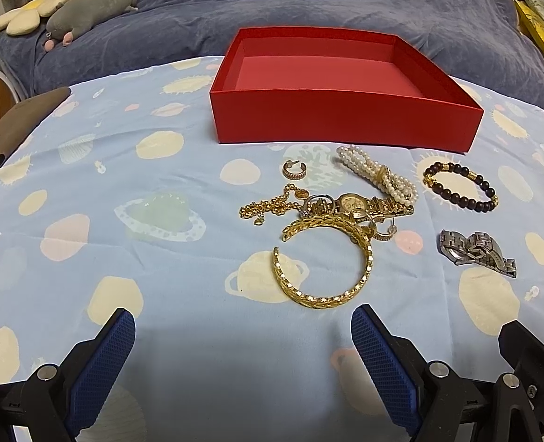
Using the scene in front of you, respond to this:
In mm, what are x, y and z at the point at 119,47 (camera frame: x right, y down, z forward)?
(-474, -568, 716)

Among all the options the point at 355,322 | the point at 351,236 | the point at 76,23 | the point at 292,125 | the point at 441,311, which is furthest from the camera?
the point at 76,23

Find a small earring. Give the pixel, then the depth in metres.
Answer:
(293, 170), 0.218 metres

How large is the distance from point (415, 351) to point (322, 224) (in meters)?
0.109

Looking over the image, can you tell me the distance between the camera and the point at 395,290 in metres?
0.152

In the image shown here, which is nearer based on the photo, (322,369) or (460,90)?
(322,369)

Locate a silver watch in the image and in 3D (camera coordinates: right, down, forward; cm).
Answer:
[477, 249], at (13.4, 1.6, 15.3)

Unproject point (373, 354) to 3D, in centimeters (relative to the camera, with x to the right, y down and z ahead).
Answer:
(3.8, 4.8, 9.3)

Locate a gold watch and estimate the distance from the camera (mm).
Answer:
[356,202], 188 mm

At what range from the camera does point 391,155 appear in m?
0.229

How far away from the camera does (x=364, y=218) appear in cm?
18.2

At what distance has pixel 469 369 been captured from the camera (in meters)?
0.116

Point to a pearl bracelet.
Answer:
(379,174)

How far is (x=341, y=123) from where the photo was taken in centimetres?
22.2

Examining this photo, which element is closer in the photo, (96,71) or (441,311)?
(441,311)

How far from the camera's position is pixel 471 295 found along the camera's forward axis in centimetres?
14.6

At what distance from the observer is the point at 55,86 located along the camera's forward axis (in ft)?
2.488

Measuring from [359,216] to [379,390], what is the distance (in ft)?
0.376

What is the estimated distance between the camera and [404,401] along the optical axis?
0.066 m

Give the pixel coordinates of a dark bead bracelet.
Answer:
[461,183]

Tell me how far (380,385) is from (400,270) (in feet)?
0.292

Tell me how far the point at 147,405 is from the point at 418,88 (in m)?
0.419

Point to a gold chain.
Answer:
[267,206]
